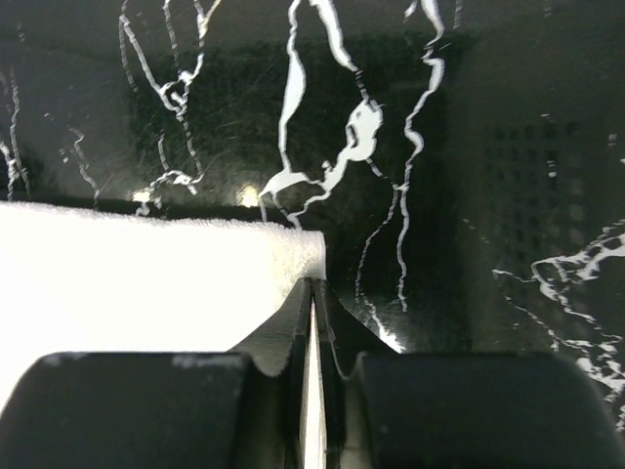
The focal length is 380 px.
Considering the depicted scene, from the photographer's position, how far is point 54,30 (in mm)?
147

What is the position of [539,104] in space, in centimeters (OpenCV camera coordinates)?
(7.1, -4.3, 12.0)

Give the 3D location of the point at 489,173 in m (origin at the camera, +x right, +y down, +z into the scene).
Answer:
(0.059, -0.022, 0.129)

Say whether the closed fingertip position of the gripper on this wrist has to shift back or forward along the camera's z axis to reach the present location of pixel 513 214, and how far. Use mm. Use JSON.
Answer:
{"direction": "back", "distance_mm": 18}

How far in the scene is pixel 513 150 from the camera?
0.412 ft

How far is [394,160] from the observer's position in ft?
0.442

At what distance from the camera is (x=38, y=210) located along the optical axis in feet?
0.562

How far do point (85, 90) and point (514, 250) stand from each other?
0.175m

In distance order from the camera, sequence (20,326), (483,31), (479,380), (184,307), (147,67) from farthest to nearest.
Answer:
(20,326) > (184,307) > (147,67) > (483,31) > (479,380)

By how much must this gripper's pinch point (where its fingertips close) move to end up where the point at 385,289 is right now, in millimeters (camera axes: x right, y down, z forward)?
(29, 1, 0)

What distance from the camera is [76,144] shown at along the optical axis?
159 millimetres

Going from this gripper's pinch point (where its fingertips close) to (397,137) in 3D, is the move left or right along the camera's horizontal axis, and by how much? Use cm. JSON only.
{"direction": "right", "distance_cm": 3.0}

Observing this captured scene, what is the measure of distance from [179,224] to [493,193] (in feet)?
0.400

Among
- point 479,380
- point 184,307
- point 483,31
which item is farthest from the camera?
point 184,307

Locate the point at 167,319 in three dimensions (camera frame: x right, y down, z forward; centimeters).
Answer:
(-6.6, 3.5, 16.8)

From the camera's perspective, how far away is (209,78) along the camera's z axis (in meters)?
0.140

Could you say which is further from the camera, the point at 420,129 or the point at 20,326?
the point at 20,326

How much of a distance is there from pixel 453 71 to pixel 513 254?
0.217 feet

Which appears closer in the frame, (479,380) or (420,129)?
(479,380)

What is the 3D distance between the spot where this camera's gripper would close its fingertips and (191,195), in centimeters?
6.1

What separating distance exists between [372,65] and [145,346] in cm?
15.3

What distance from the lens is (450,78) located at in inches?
4.86

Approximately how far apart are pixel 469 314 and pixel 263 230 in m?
0.086

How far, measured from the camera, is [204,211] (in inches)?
6.13

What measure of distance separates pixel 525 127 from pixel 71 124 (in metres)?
0.173

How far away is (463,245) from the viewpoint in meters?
0.138

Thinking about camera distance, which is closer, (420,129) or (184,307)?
(420,129)
